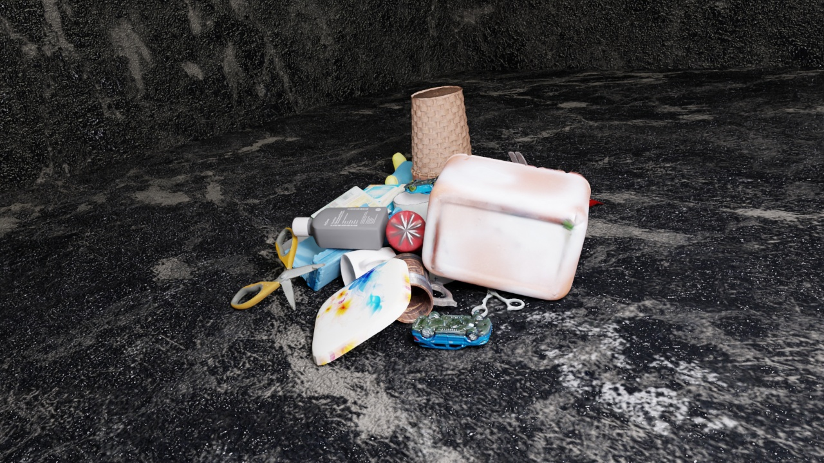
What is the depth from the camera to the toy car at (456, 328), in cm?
88.0
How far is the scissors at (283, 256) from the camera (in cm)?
109.6
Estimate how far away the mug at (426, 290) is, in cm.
99.7
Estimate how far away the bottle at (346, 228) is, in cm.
109.7
